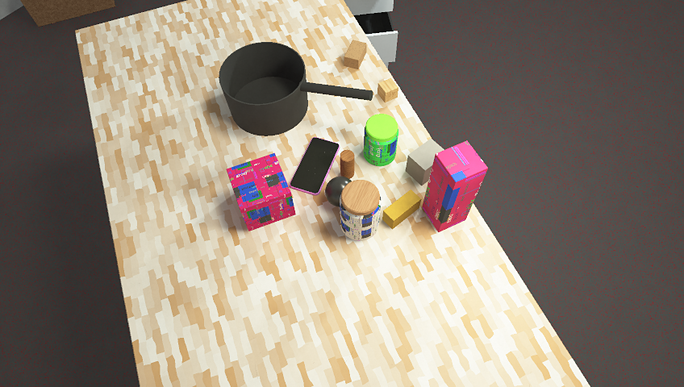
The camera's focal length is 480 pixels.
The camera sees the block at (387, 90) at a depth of 46.4 inches.
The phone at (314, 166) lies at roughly 43.4 inches from the camera.
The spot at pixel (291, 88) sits 48.6 inches from the camera.
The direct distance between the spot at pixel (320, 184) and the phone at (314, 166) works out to 2.0 inches.
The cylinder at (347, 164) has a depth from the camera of 40.9 inches.
